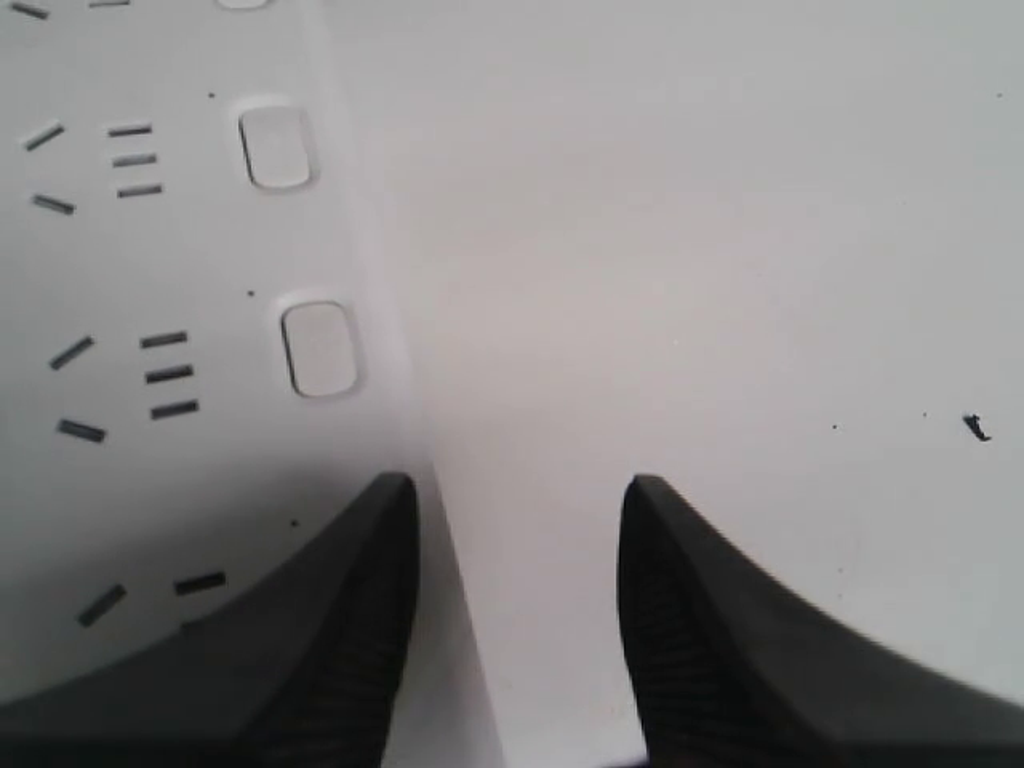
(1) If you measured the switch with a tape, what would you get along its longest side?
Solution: The true length of the switch, not its pixel size, is 19 millimetres.
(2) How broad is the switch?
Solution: A gripper closing on the switch needs an opening of about 13 millimetres.
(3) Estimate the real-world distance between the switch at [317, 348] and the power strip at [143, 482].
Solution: As the crow flies, the switch to the power strip is 36 millimetres.
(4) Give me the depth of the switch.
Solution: Along the camera's viewing axis, the switch is 145 millimetres out.
